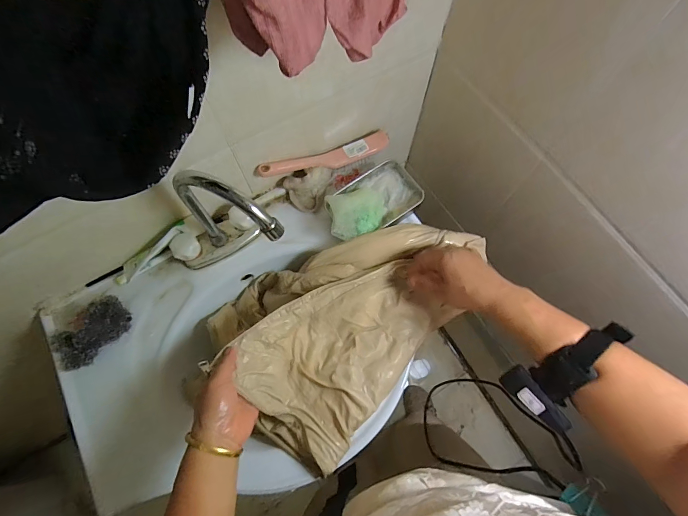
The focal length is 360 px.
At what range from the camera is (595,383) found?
327 mm

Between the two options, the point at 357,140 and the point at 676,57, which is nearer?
the point at 676,57

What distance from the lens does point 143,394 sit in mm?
545

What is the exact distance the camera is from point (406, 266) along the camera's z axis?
520 millimetres

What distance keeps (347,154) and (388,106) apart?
104 millimetres

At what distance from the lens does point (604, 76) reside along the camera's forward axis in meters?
0.365

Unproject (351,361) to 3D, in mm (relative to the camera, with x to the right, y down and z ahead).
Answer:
(10, 142, 492)

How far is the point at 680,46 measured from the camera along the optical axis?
0.991 feet

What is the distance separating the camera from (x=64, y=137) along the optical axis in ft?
0.811

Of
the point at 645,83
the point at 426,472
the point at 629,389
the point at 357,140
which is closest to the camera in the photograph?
the point at 629,389

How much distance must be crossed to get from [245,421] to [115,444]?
0.239m

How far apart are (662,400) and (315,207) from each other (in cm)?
49.3

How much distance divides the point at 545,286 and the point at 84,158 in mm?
643

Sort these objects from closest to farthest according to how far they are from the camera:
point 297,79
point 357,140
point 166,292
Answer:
point 297,79, point 166,292, point 357,140

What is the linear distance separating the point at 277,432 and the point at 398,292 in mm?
255

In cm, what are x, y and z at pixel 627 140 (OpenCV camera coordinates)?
(29.7, -12.3, 37.7)

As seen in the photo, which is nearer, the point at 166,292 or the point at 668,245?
the point at 668,245

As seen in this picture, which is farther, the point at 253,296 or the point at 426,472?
the point at 253,296

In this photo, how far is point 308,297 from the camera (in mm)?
501

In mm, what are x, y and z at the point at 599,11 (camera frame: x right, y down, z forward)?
(241, -233, 338)

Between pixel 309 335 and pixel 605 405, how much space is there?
0.342 m

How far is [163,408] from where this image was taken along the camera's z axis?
55.5 centimetres

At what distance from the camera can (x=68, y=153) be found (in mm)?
252
